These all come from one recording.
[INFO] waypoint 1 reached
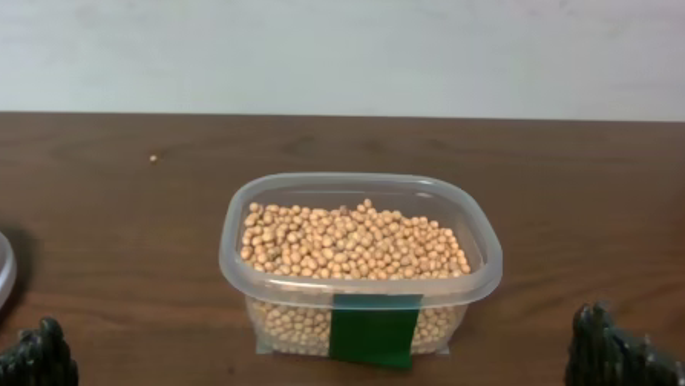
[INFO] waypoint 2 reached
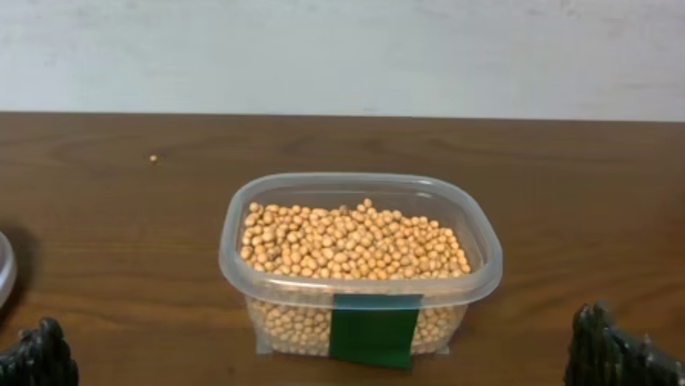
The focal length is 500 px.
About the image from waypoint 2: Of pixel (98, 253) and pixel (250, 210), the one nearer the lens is pixel (250, 210).
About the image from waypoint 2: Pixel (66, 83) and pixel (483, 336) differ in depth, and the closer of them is pixel (483, 336).
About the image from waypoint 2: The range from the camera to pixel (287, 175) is 33.9 cm.
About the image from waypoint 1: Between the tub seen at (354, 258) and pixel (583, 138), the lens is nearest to the tub seen at (354, 258).
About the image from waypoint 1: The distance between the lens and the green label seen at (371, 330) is 27.2 cm.
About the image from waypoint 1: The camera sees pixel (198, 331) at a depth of 31.1 cm.
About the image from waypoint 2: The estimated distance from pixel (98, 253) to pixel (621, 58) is 61.1 cm.
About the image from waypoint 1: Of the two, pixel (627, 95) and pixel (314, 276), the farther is pixel (627, 95).
